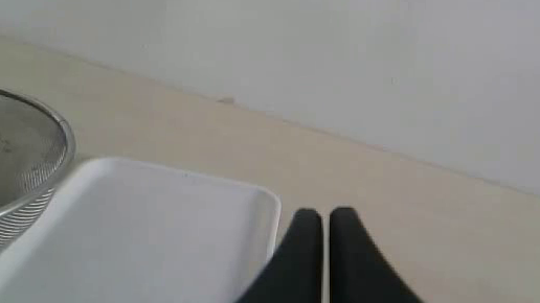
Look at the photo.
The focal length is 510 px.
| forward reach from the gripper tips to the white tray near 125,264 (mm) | 233 |
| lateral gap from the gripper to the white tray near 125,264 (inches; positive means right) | -6 |
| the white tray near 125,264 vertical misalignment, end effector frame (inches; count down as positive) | 7 |
